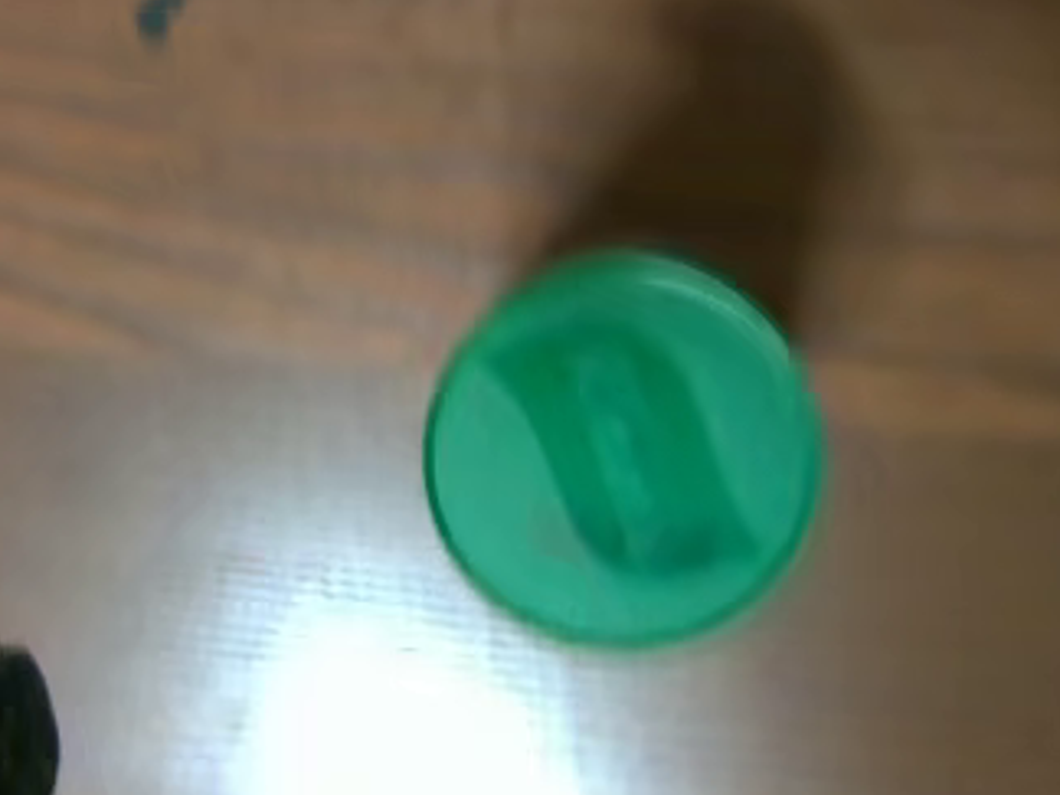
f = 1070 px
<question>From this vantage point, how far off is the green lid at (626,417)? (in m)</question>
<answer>0.171 m</answer>
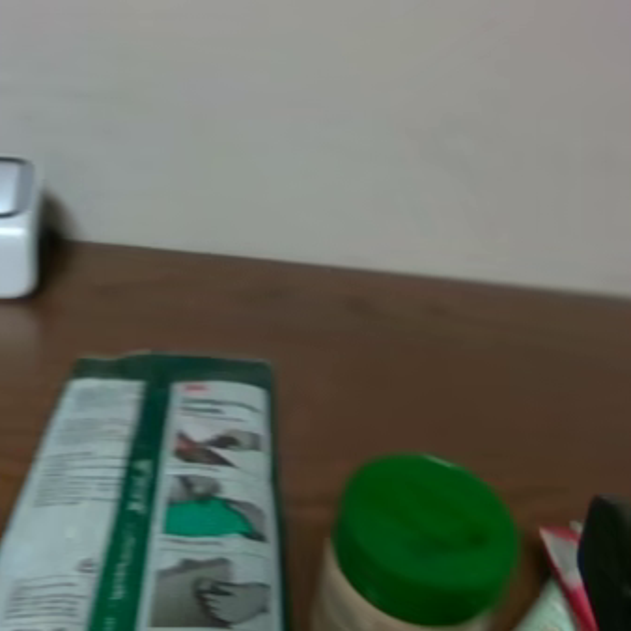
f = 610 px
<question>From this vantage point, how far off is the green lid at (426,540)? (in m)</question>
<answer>0.216 m</answer>
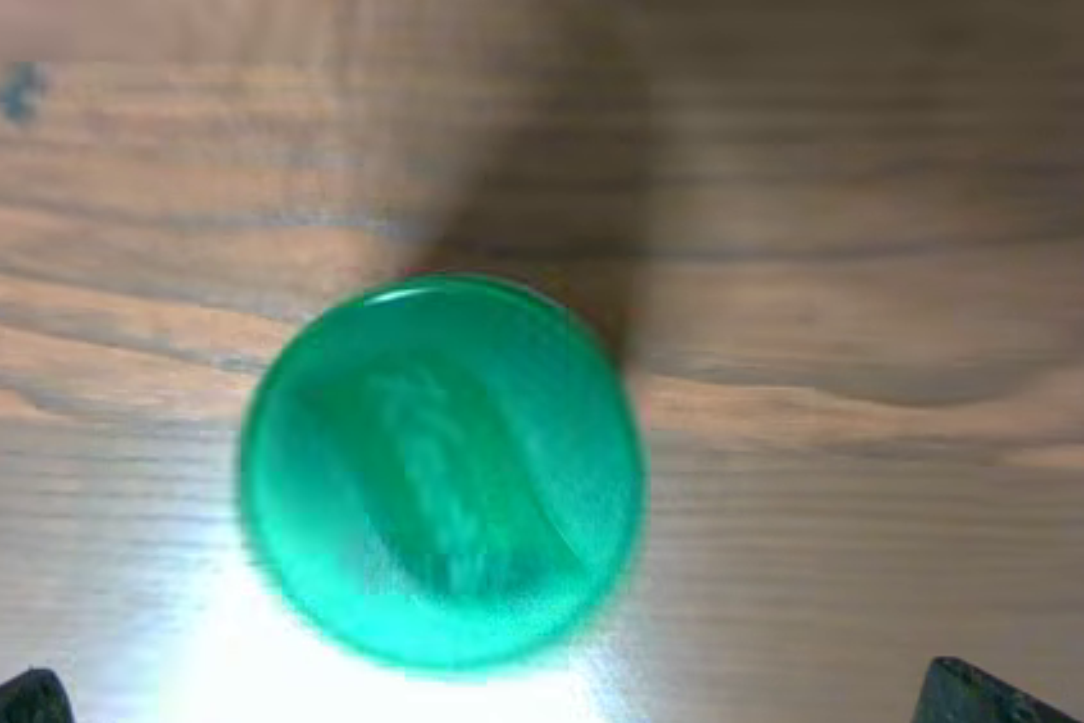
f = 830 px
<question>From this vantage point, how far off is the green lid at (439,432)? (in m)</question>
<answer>0.129 m</answer>
